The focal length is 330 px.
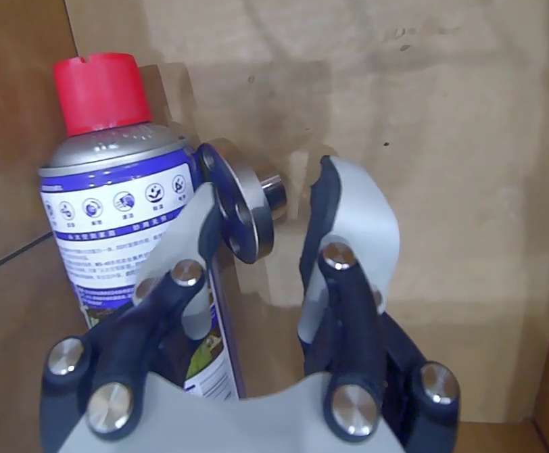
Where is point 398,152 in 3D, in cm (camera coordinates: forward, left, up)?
(14.2, -5.4, 3.2)

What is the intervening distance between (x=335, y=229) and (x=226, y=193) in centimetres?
4.7

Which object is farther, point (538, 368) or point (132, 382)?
point (538, 368)

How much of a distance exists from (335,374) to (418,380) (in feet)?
0.07

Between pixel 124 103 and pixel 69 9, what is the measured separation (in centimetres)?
7.8

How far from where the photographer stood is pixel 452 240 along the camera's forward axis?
0.15 m

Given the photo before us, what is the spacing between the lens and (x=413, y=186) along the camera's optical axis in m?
0.15

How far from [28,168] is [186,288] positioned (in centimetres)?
9.4

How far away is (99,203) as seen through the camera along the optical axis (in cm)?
10.5

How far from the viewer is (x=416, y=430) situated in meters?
0.07

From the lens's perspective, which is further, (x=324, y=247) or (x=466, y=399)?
(x=466, y=399)

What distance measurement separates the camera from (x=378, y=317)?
0.08 m

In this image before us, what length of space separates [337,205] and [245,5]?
3.79 inches

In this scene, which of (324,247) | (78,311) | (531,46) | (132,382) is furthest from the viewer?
(78,311)

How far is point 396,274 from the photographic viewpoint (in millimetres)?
167

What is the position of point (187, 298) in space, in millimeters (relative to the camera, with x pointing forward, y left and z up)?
(88, 24, -20)

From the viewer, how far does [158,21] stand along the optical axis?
13.4cm

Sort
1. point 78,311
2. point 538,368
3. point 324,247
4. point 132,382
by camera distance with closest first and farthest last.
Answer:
point 132,382, point 324,247, point 78,311, point 538,368

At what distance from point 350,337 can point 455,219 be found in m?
0.10

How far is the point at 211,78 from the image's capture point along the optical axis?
0.462 feet

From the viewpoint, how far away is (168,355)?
8.5 cm

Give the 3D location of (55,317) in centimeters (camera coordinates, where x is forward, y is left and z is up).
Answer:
(13.6, 9.5, -4.0)

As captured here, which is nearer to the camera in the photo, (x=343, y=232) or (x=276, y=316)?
(x=343, y=232)
